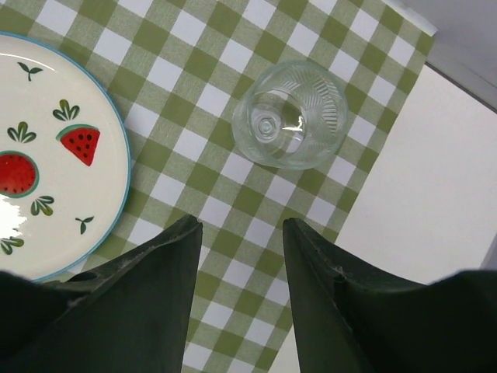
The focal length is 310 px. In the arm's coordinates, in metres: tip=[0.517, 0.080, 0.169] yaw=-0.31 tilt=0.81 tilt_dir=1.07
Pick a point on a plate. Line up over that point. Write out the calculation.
Plate: pixel (64, 148)
Where the gripper would land: (212, 191)
Error right in the picture: about -0.128 m
Error up in the picture: about 0.040 m
Picture right, in the arm's axes = (cos(yaw), sin(yaw)) = (cos(-0.31), sin(-0.31)) = (0.952, -0.305)
Picture up, in the arm's axes = (-sin(yaw), cos(yaw)) = (0.305, 0.952)
Move = error right * picture right + error up * picture up = -0.128 * (0.952, -0.305) + 0.040 * (0.305, 0.952) = (-0.110, 0.077) m
Target = tip + move = (0.517, 0.080) + (-0.110, 0.077) = (0.407, 0.157) m
Length of the move = sqrt((-0.110)^2 + 0.077^2) = 0.134 m
Lined up before moving (within 0.02 m)? 0.134 >= 0.02, so no
